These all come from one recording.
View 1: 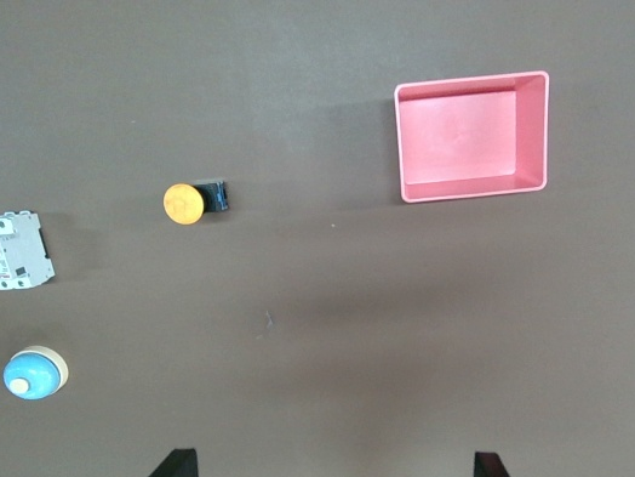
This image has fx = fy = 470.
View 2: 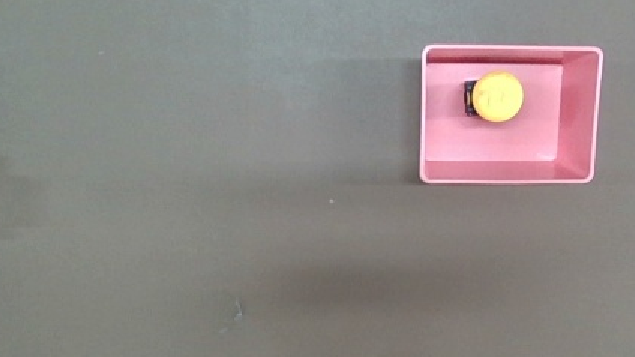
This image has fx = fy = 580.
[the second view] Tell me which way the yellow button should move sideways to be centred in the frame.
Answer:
Left
